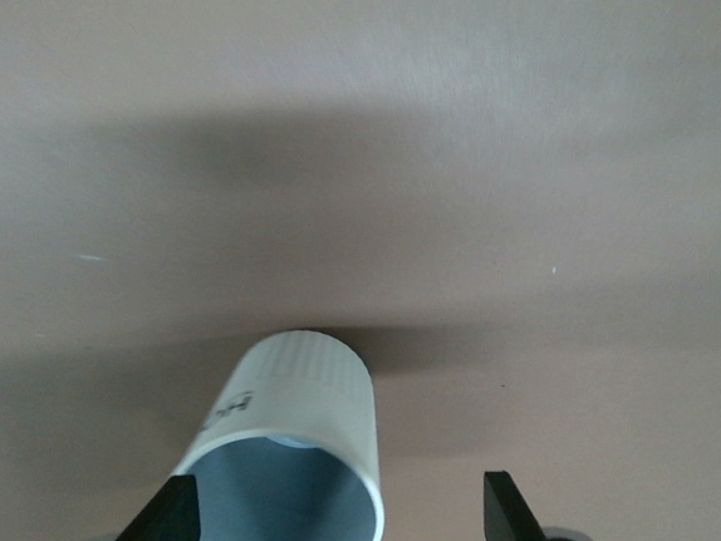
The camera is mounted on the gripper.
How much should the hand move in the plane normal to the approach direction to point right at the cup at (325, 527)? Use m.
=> You'd move 0.010m left and 0.044m down.
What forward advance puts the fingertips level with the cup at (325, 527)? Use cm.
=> Still 4.4cm.
